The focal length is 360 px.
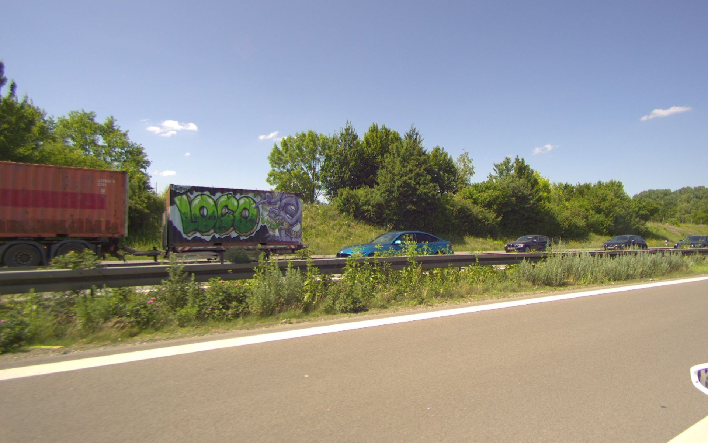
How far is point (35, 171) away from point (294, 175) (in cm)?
2987

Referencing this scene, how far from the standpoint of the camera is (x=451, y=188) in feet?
164

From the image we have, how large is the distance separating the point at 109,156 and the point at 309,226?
2231 centimetres

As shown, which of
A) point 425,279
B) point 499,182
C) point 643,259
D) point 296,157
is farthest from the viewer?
point 499,182

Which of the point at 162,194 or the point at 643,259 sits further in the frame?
the point at 162,194

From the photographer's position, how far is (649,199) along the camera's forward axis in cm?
6191

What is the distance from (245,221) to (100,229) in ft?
18.4

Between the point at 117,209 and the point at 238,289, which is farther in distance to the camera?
the point at 117,209

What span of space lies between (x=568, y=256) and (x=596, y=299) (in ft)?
11.2

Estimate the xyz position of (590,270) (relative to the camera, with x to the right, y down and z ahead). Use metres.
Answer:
(7.05, 1.34, 10.93)

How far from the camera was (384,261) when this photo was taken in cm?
803

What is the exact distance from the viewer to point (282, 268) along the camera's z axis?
671cm

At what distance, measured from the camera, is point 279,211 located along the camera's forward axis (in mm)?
17990

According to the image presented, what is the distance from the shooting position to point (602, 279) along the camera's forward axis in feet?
34.5

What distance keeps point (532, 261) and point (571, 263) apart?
1.02m

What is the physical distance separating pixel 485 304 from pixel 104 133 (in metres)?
35.6

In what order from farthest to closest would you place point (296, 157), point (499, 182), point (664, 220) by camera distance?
point (664, 220) → point (499, 182) → point (296, 157)

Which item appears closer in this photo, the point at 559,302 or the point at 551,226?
the point at 559,302

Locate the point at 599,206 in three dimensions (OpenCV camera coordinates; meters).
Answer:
(38.16, -2.71, 56.98)

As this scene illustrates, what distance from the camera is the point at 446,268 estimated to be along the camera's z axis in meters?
9.11

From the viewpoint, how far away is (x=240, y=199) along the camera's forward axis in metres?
17.1

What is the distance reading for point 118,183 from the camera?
47.7 ft

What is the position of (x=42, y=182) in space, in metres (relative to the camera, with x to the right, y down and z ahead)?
(-11.55, -1.48, 13.34)
